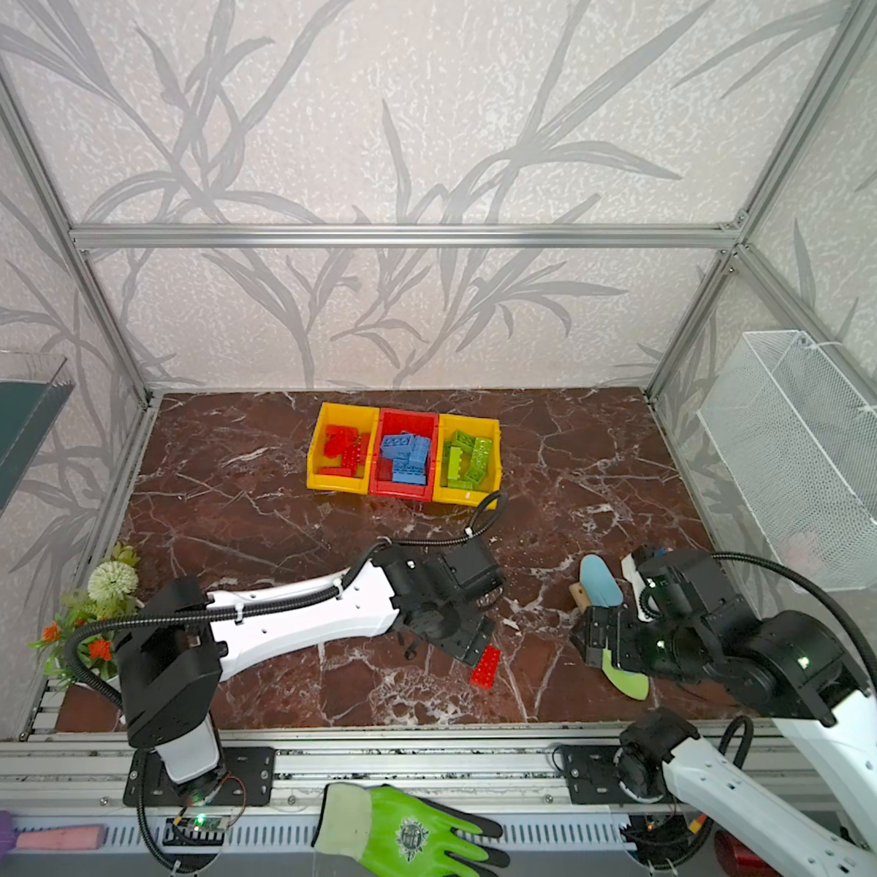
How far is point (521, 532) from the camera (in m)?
0.999
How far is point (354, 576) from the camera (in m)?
0.530
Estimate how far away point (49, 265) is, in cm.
93.5
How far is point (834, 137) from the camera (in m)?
0.787
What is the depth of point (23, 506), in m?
0.871
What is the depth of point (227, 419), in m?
1.185
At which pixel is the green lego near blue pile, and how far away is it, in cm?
(481, 453), 109.0 cm
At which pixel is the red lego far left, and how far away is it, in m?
(355, 457), 1.085 m
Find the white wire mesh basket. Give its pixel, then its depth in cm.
(859, 513), 61.3 cm
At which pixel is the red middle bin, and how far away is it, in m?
(391, 422), 1.112 m
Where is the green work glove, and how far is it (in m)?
(392, 831), 0.699 m
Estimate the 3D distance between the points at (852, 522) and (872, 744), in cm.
30.1
